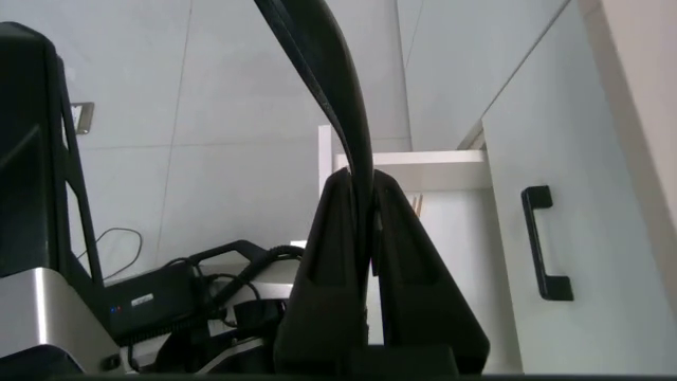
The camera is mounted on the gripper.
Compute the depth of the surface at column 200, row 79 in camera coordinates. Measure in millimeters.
I'd say 1177 millimeters.

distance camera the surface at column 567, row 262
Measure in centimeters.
About 29.3 centimeters.

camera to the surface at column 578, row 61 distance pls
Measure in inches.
That's 10.6 inches.

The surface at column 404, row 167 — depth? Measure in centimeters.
It's roughly 50.2 centimeters from the lens.

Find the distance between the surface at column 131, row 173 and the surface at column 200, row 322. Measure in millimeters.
Somewhere around 630 millimeters.

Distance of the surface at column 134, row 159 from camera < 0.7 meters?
no

